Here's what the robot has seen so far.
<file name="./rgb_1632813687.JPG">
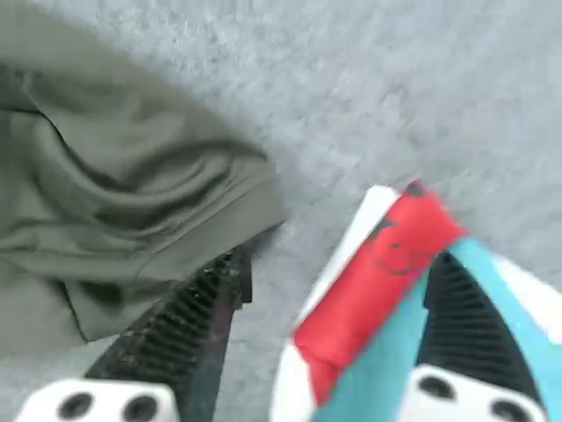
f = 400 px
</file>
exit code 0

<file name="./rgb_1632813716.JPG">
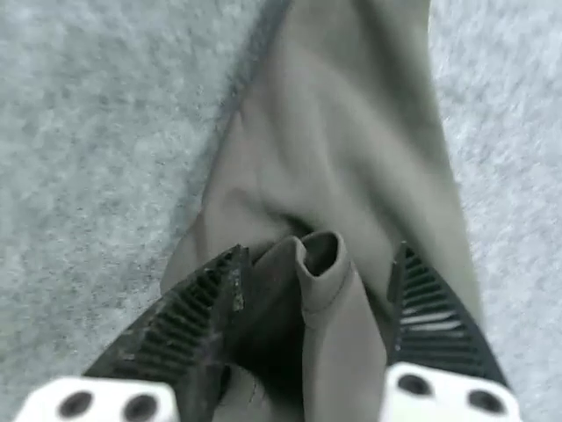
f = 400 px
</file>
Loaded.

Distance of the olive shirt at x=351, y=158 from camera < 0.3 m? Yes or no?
Yes
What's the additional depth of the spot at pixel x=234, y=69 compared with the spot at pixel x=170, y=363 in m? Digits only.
0.07
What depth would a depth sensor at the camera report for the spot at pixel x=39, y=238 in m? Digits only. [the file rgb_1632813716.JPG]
0.15
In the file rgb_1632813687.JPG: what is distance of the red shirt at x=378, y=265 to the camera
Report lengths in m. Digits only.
0.20
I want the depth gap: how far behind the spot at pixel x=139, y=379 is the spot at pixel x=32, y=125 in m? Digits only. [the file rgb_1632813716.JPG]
0.06
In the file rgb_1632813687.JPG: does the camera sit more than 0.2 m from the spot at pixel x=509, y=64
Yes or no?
Yes
